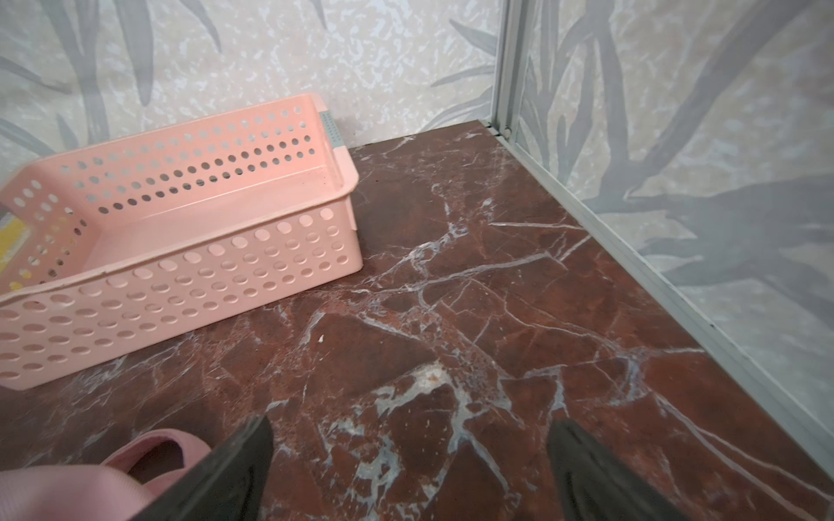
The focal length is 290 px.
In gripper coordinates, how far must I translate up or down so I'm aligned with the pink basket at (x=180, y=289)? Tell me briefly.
Go 2.2 cm down.
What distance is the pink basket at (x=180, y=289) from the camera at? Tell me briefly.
Depth: 20.9 cm.
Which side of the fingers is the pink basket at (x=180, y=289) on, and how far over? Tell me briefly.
Looks like 16.3 cm left.
